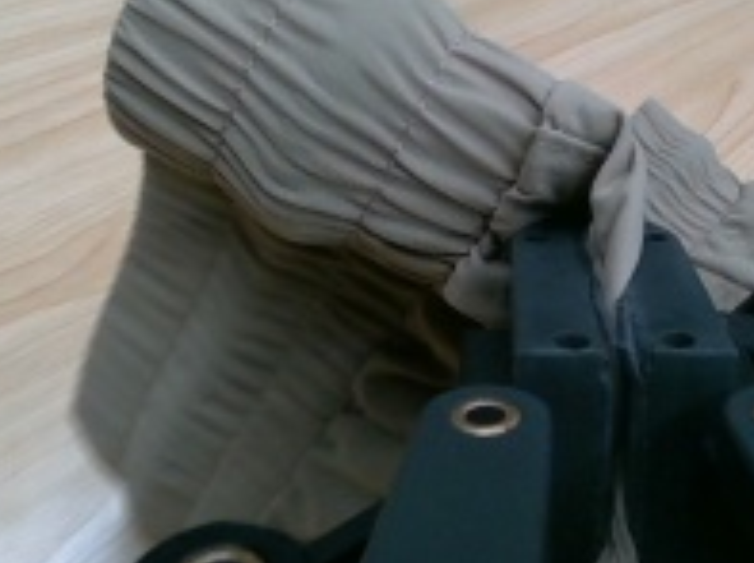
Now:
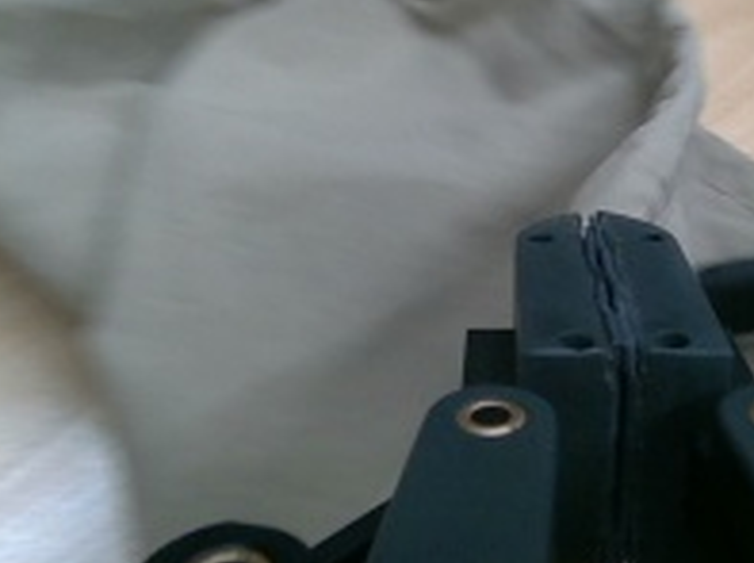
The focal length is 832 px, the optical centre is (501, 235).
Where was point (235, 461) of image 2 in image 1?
out of view
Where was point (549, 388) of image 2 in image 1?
on the gripper
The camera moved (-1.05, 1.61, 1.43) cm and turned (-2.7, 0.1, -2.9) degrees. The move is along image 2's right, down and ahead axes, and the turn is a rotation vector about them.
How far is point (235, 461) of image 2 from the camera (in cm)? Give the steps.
Same point in image 1: out of view, so can't triangulate
Depth ≈ 18.1 cm
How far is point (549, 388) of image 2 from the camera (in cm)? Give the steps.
Same point in image 1: it moves with the camera, so can't triangulate
Depth ≈ 8.1 cm
